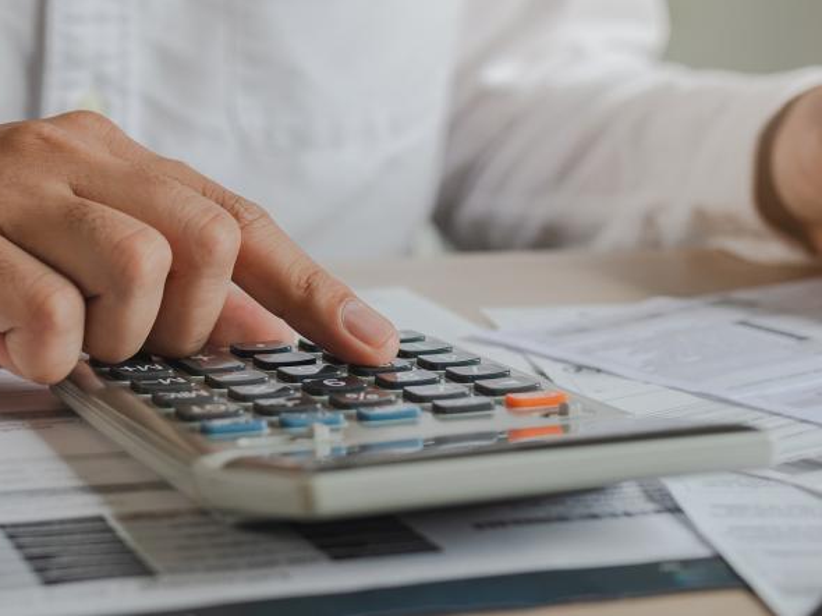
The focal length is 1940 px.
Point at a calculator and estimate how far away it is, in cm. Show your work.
Location: (378, 431)
Edge pixels: (55, 386), (768, 453)
Apparent size = sqrt((768 - 55)^2 + (453 - 386)^2) = 716 px
Real size ≈ 15.8 cm
Distance = focal length * real size / apparent size = 1940 * 15.8 / 716 = 42.8 cm
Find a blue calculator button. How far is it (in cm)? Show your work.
Location: (311, 420)
Edge pixels: (277, 420), (344, 418)
Apparent size = sqrt((344 - 277)^2 + (420 - 418)^2) = 67 px
Real size ≈ 1.5 cm
Distance = focal length * real size / apparent size = 1940 * 1.5 / 67 = 43.4 cm
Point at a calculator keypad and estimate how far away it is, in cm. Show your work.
Location: (342, 393)
Edge pixels: (91, 364), (571, 402)
Apparent size = sqrt((571 - 91)^2 + (402 - 364)^2) = 482 px
Real size ≈ 11.6 cm
Distance = focal length * real size / apparent size = 1940 * 11.6 / 482 = 46.7 cm
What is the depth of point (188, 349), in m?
0.523
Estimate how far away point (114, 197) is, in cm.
51.6
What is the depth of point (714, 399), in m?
0.528
